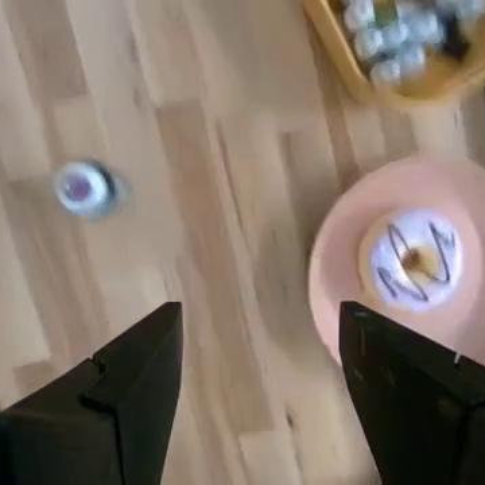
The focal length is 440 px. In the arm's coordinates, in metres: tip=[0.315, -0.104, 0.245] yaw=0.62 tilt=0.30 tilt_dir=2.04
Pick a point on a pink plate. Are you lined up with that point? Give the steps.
Pink plate: pixel (476, 322)
Where the gripper would land: (222, 248)
Offset right in the image ≈ 0.217 m
Offset up in the image ≈ -0.063 m
Image right, in the arm's axes = (cos(yaw), sin(yaw)) = (cos(0.62), sin(0.62)) = (0.814, 0.581)
Image up, in the arm's axes = (-sin(yaw), cos(yaw)) = (-0.581, 0.814)
Move = offset right * image right + offset up * image up = 0.217 * (0.814, 0.581) + (-0.063) * (-0.581, 0.814) = (0.213, 0.075) m
Goal = tip + move = (0.315, -0.104) + (0.213, 0.075) = (0.528, -0.029) m
Length of the move = sqrt(0.213^2 + 0.075^2) = 0.226 m
Lined up (within 0.02 m)? 0.226 >= 0.02, so no
